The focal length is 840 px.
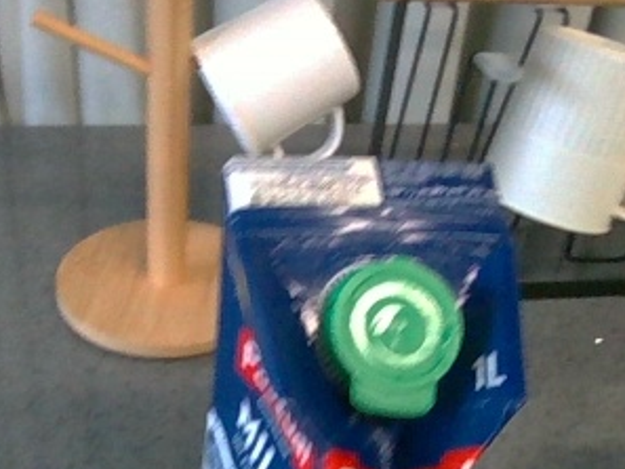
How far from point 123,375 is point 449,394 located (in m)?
0.28

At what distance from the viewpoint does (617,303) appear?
1.763 feet

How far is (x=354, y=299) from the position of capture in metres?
0.18

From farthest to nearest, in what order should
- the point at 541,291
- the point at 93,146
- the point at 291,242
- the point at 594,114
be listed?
the point at 93,146 > the point at 541,291 > the point at 594,114 > the point at 291,242

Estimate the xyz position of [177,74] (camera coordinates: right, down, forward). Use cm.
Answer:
(-6.5, -7.7, 40.5)

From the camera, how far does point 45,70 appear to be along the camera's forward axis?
62.3 centimetres

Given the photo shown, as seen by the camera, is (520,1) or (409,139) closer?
(520,1)

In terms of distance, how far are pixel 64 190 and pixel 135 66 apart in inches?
7.96

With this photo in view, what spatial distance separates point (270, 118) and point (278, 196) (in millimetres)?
219

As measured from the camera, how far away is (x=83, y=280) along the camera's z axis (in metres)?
0.47

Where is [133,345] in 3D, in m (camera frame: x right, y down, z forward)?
(-0.093, 0.058, 0.431)

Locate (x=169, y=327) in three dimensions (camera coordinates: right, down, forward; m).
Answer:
(-0.077, 0.050, 0.444)

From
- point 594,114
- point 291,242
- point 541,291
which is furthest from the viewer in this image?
point 541,291

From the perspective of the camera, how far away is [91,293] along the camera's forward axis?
18.13 inches

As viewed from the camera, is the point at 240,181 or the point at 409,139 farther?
the point at 409,139

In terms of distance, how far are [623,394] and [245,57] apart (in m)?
0.27

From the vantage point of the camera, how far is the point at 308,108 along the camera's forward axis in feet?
1.37

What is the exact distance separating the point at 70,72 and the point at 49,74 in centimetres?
1.6

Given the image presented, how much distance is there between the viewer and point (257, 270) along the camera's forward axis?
7.40 inches

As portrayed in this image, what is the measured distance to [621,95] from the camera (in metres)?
0.44

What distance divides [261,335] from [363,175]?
50mm

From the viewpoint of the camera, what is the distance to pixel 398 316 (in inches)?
7.18

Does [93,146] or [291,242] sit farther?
[93,146]
